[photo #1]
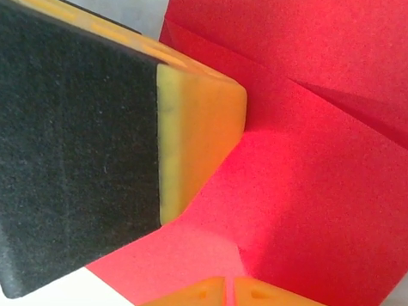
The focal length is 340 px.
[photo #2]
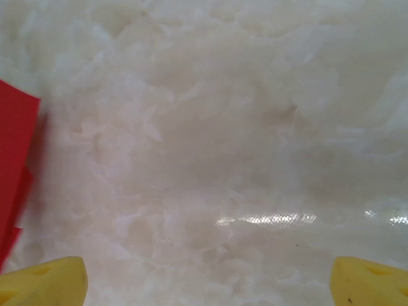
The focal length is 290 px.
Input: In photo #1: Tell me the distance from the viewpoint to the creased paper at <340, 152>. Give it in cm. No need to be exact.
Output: 9
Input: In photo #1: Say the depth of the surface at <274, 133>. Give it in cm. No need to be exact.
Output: 10
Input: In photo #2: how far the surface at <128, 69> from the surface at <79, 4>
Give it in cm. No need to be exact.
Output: 8
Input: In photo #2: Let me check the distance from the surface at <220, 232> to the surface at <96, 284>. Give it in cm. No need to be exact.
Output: 10
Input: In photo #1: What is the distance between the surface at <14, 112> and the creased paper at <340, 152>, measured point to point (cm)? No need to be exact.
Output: 7
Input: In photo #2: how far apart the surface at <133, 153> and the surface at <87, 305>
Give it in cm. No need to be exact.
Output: 11
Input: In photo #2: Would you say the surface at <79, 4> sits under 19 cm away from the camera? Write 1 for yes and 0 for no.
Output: 0
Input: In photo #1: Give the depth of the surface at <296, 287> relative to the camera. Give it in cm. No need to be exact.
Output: 10
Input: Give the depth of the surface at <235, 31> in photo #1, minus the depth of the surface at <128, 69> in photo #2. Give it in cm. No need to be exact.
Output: -11
